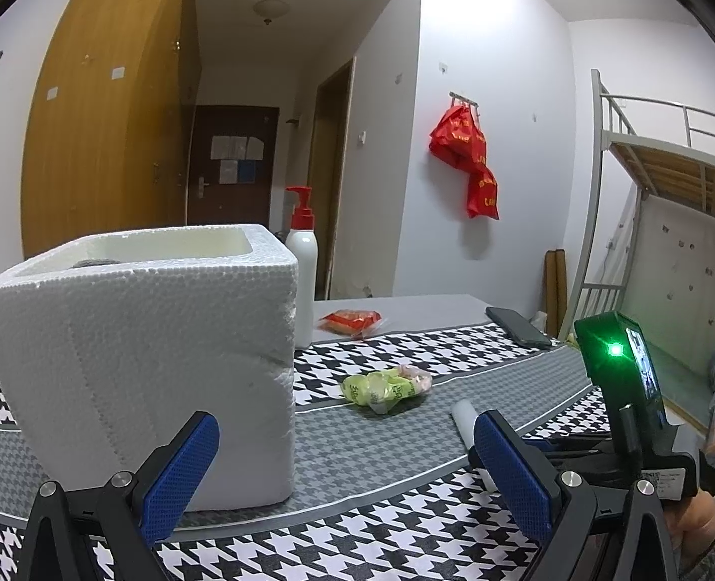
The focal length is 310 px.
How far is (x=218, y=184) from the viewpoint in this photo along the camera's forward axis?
10.913 ft

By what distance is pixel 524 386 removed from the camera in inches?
13.64

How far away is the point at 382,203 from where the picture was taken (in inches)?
63.50

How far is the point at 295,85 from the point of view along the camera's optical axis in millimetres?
3276

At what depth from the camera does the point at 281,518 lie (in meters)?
0.16

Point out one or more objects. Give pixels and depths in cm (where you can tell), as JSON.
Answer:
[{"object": "bunk bed", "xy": [670, 184]}, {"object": "white styrofoam box", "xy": [142, 360], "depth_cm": 10.7}]

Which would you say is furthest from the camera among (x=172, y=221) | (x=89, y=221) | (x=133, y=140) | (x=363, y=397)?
(x=172, y=221)

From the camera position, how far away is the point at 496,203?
1546mm

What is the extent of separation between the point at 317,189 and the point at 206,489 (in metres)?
2.82

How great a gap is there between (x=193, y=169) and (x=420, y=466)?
3.89 meters

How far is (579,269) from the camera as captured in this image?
120.3 centimetres

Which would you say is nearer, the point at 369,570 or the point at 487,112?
the point at 369,570

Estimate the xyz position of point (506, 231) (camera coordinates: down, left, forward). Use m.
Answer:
(-0.384, -0.931, 1.766)

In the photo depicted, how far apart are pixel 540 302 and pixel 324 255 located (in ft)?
6.45

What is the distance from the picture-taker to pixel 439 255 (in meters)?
1.60

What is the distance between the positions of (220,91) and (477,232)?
133.79 inches

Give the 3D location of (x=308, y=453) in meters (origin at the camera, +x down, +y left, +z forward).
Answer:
(0.129, 0.038, 0.219)

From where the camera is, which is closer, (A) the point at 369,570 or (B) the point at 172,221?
(A) the point at 369,570
